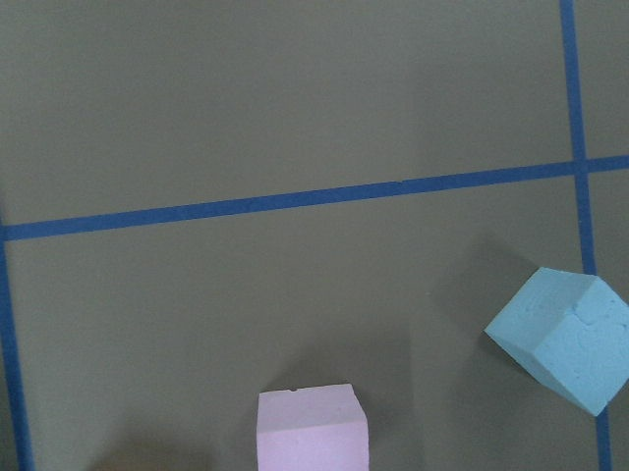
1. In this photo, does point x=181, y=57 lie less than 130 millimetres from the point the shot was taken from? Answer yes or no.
No
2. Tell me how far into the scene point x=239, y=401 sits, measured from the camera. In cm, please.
Approximately 31.1 centimetres
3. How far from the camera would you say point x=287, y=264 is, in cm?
Approximately 31.2 centimetres
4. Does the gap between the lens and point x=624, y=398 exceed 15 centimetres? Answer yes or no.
Yes
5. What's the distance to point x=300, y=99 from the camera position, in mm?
Approximately 309 millimetres
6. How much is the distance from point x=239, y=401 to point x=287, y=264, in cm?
Approximately 9.9 centimetres
